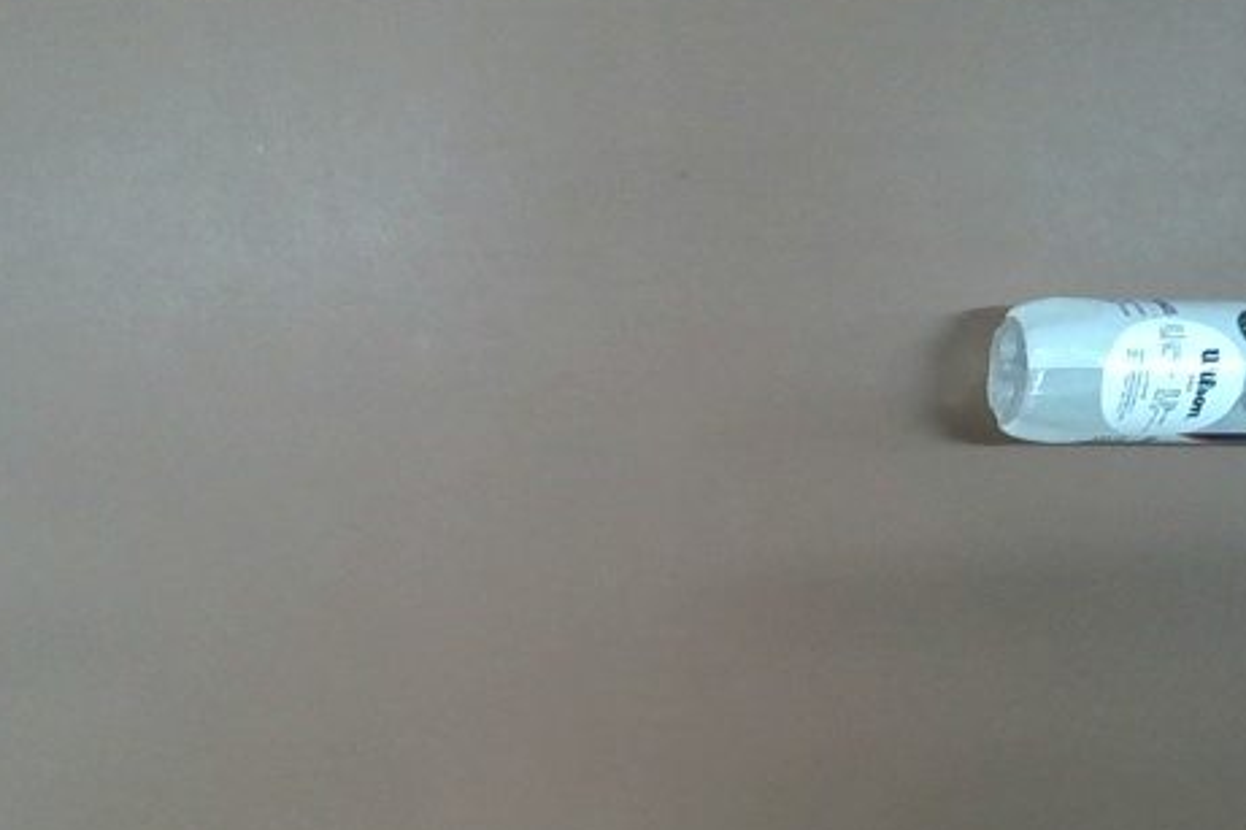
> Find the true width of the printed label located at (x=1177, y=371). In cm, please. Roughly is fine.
Close to 7 cm.
